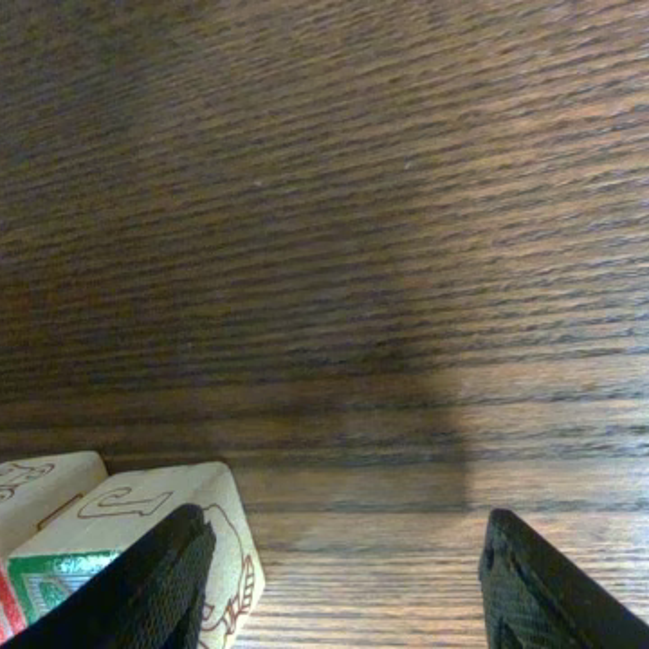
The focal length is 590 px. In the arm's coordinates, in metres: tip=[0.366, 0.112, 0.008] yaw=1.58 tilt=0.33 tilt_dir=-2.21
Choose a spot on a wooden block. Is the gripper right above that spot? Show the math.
Wooden block: pixel (132, 502)
Spot straight below the gripper: (364, 485)
Error right in the image ≈ -0.042 m
Error up in the image ≈ -0.004 m
Image right, in the arm's axes = (cos(yaw), sin(yaw)) = (cos(1.58), sin(1.58)) = (-0.009, 1.000)
Image up, in the arm's axes = (-sin(yaw), cos(yaw)) = (-1.000, -0.009)
Move = error right · image right + error up · image up = -0.042 · (-0.009, 1.000) + (-0.004) · (-1.000, -0.009) = (0.004, -0.042) m
Goal = tip + move = (0.366, 0.112) + (0.004, -0.042) = (0.370, 0.070) m
Distance to move = √(0.004² + (-0.042)²) = 0.042 m
Lined up (within 0.02 m)? 0.042 ≥ 0.02, so no
